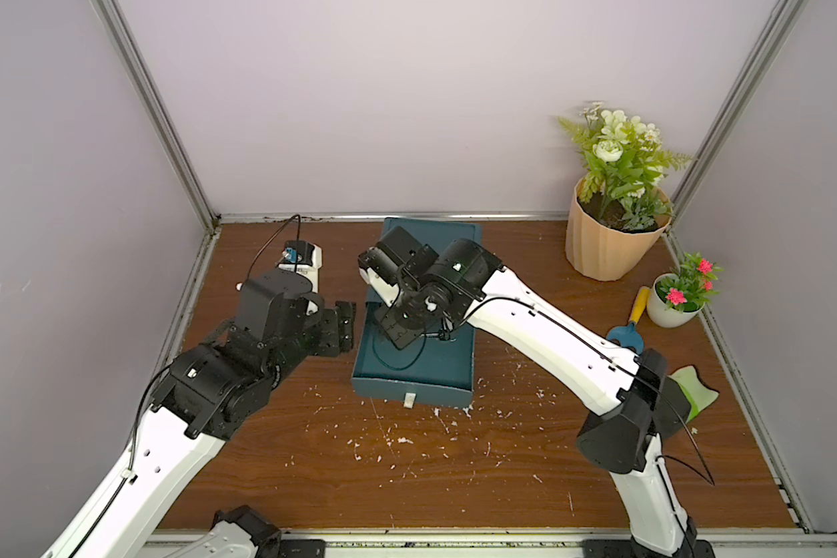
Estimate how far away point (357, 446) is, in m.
0.875
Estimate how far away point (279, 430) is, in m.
0.901
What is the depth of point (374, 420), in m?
0.905
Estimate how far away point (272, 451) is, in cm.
87.6
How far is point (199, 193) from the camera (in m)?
1.184
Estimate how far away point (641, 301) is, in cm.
104.4
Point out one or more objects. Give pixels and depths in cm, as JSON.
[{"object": "green plant white flowers", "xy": [626, 158], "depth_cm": 91.4}, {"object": "beige ribbed flower pot", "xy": [597, 251], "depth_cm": 102.0}, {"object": "small white pot pink flowers", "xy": [672, 303], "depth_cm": 93.2}]
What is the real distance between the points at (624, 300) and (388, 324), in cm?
65.0
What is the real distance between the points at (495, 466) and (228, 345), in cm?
55.9
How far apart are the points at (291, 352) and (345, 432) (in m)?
0.416
